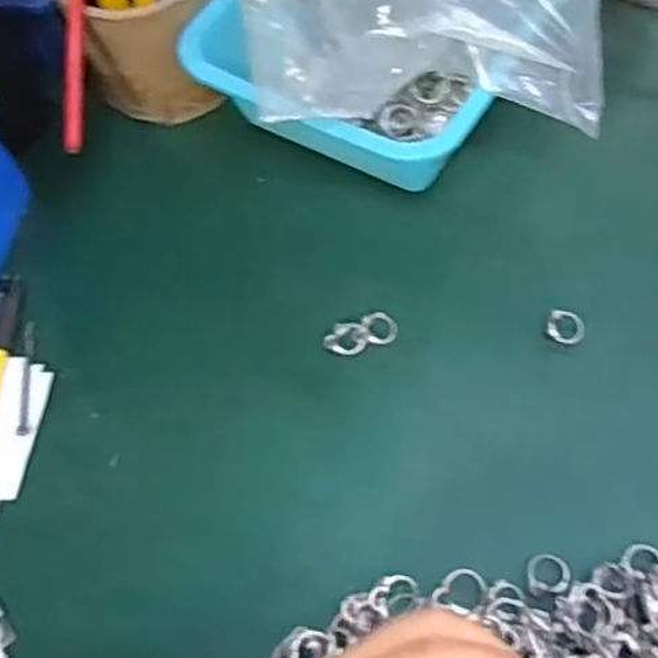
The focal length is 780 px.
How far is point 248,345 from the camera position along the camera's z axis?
479mm

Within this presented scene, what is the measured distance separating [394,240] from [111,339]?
0.179 m

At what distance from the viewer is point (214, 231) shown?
520mm

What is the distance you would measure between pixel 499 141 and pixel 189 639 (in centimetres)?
35.3

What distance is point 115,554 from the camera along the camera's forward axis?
43.1 centimetres

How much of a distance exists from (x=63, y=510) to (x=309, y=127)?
24.5 cm

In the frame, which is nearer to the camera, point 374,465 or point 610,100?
point 374,465

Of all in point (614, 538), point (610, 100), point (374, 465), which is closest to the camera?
point (614, 538)

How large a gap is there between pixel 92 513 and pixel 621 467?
28.4 centimetres

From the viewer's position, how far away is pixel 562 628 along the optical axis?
359 millimetres

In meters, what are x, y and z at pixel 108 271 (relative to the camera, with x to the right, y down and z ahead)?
(-0.130, -0.036, 0.513)

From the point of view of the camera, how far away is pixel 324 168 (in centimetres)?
53.0

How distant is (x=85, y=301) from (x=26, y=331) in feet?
0.118

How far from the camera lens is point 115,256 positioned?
0.519 m

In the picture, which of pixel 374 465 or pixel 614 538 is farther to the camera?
pixel 374 465

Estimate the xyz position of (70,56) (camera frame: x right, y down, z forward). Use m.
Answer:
(-0.146, -0.161, 0.494)

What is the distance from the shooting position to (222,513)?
1.426 ft

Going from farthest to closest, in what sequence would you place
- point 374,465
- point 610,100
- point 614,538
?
1. point 610,100
2. point 374,465
3. point 614,538

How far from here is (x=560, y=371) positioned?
0.436m

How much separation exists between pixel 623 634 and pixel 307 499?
176 millimetres

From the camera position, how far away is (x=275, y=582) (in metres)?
0.413

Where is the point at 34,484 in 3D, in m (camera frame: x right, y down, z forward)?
(-0.152, 0.084, 0.458)
